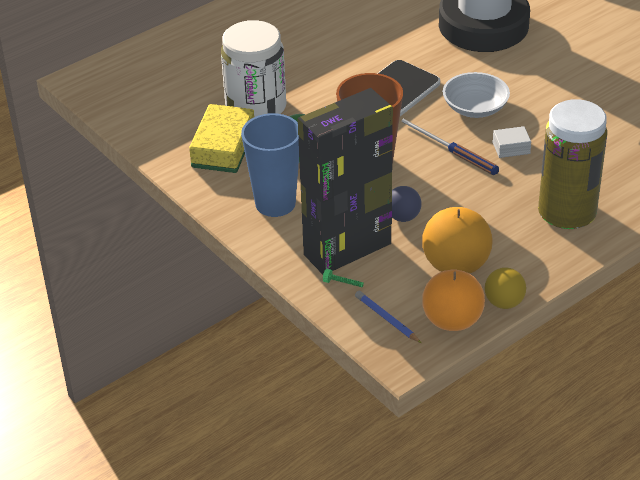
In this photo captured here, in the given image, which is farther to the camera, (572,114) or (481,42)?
(481,42)

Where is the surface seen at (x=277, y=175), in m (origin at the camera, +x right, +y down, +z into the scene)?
(-0.046, -0.070, 1.624)

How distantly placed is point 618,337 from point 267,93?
0.917m

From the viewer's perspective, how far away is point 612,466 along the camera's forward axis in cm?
223.0

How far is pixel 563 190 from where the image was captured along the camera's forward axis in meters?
1.602

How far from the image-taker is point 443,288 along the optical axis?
1501 millimetres

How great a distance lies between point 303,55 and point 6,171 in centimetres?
104.7

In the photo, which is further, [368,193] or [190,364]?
[190,364]

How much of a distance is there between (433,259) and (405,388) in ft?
0.519

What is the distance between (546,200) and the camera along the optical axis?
1.628m

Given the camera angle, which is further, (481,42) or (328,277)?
(481,42)

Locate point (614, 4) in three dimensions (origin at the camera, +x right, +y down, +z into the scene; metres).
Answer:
(0.387, -0.309, 1.966)

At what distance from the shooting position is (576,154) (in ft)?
5.137

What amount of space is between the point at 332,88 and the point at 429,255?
1.170ft

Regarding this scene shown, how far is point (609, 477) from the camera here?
2215mm

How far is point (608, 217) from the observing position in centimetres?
165.7

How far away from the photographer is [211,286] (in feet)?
7.916
